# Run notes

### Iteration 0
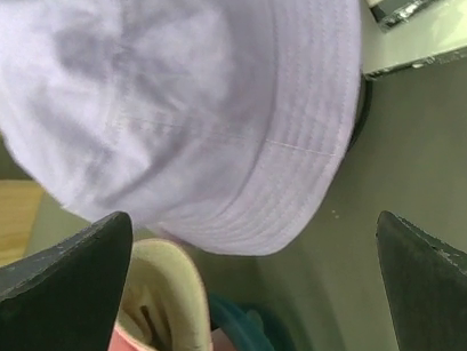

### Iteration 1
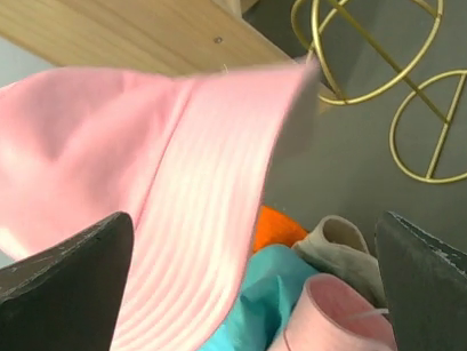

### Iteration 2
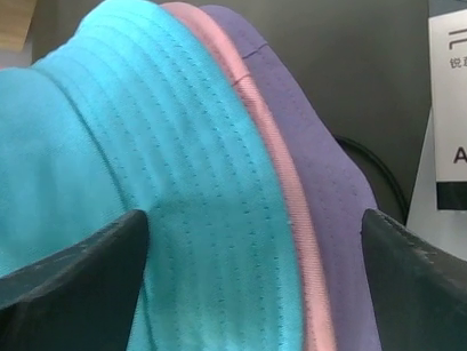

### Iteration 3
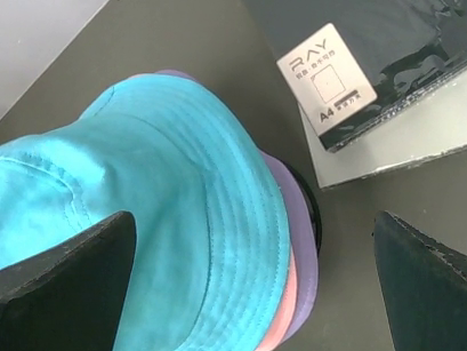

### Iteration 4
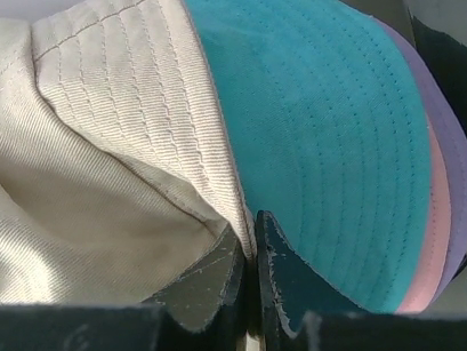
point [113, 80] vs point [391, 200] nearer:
point [113, 80]
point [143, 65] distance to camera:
0.122 m
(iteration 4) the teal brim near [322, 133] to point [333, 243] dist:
0.036 m
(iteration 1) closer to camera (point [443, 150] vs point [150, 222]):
point [150, 222]
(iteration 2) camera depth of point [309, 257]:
0.141 m
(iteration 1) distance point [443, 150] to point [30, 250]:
0.438 m
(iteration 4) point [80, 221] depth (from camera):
0.127 m
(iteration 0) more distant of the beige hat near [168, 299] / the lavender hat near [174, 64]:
the beige hat
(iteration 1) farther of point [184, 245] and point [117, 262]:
point [184, 245]
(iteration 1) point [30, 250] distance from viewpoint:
0.228 m
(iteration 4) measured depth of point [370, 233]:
0.150 m
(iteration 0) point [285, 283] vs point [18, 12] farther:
point [285, 283]
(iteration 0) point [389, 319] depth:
0.335 m
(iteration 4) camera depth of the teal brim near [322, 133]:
0.147 m
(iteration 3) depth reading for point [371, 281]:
0.381 m
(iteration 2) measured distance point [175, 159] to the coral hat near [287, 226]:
0.043 m
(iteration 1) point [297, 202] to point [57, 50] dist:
0.367 m
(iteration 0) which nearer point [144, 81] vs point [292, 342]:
point [144, 81]
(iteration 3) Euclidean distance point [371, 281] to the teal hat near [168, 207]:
0.208 m
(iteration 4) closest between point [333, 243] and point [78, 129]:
point [78, 129]
